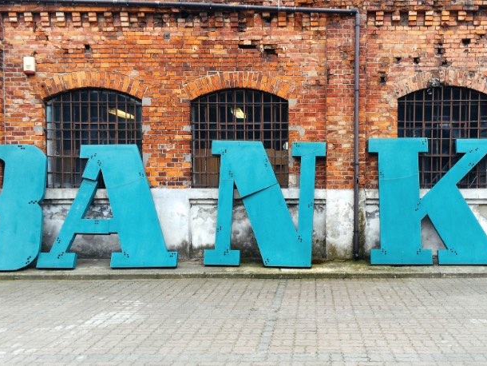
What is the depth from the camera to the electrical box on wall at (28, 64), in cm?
778.9
